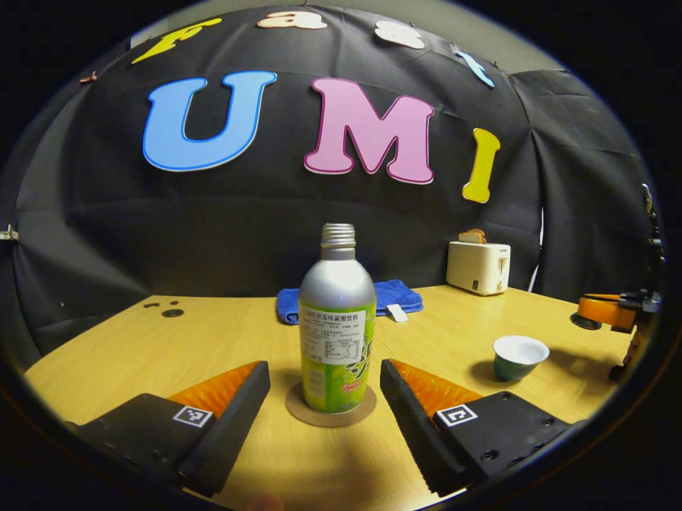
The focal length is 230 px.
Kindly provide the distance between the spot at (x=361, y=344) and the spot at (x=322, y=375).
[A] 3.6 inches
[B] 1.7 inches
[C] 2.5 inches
B
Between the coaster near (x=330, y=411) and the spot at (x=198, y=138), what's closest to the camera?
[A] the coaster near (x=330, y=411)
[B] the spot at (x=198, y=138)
A
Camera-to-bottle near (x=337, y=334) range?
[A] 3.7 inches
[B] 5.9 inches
B
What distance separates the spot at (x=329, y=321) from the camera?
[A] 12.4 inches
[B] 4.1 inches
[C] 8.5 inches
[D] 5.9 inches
D
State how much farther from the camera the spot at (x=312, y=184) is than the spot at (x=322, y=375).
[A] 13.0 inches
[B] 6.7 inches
A
